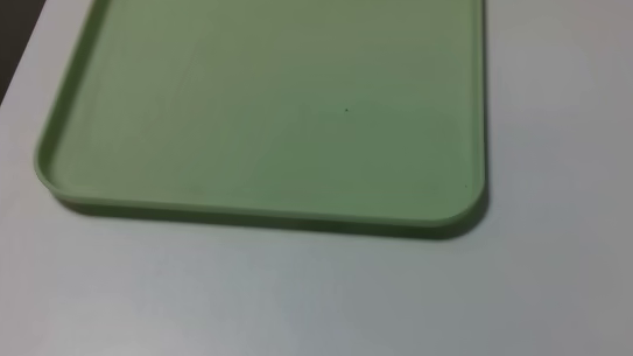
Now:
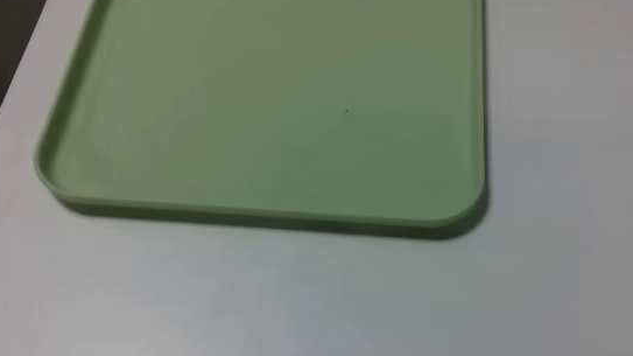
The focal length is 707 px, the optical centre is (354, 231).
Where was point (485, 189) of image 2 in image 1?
[486, 189]
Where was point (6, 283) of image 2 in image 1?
[5, 282]
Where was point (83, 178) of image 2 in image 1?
[82, 177]
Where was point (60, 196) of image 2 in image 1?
[59, 196]
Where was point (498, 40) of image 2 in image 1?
[498, 39]
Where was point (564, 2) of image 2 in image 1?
[565, 2]
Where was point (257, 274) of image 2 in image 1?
[256, 274]
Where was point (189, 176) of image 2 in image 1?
[189, 176]
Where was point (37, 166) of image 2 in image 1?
[37, 165]
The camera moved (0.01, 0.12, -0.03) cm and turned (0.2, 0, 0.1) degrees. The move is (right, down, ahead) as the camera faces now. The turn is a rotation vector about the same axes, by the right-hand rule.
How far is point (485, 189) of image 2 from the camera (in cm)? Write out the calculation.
Same point in image 1: (486, 189)
Lens distortion: small
Without the rotation = (486, 189) rotated by (-0.2, 0, -0.1) degrees = (486, 191)
Shift in y = 191 - 189 = 2 px, too small to triangulate
Depth: about 43.4 cm
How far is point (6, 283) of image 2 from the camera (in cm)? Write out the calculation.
Same point in image 1: (5, 282)
Lens distortion: small
Without the rotation = (5, 282) rotated by (-0.2, 0, -0.1) degrees = (5, 285)
Shift in y = 285 - 283 = 2 px, too small to triangulate
Depth: about 40.0 cm
